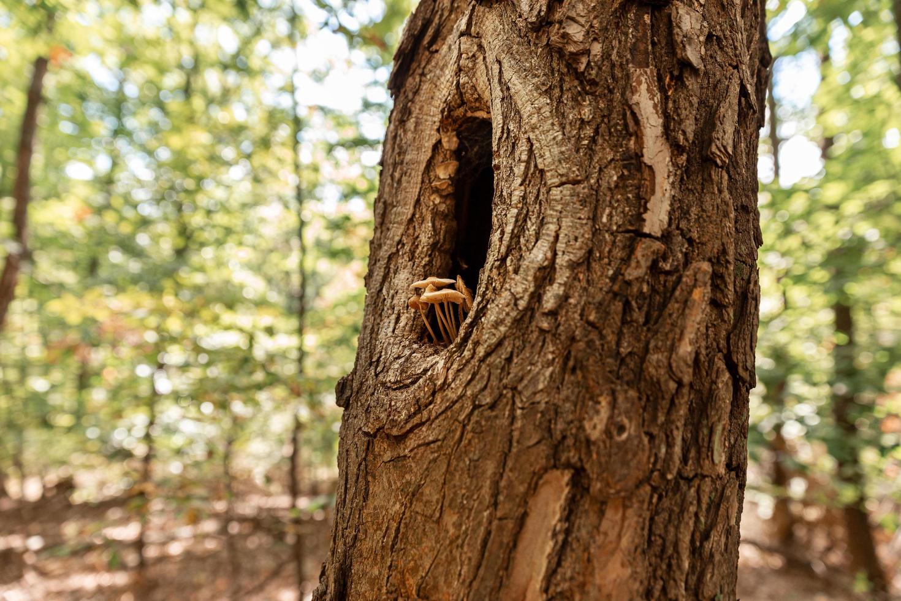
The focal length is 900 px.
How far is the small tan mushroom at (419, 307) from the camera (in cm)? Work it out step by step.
Edge pixels: (407, 300), (437, 341)
Actual size ≈ 4.6 cm
Apparent size = √((437 − 407)² + (341 − 300)²) = 51 px
Distance from the camera = focal length × actual size / apparent size = 900 × 4.6 / 51 = 81.2 cm
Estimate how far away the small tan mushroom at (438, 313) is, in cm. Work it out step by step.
Edge pixels: (431, 284), (443, 341)
Actual size ≈ 5.3 cm
Apparent size = √((443 − 431)² + (341 − 284)²) = 58 px
Distance from the camera = focal length × actual size / apparent size = 900 × 5.3 / 58 = 82.2 cm
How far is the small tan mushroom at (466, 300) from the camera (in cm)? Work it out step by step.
Edge pixels: (459, 274), (469, 314)
Actual size ≈ 3.6 cm
Apparent size = √((469 − 459)² + (314 − 274)²) = 41 px
Distance from the camera = focal length × actual size / apparent size = 900 × 3.6 / 41 = 79.0 cm
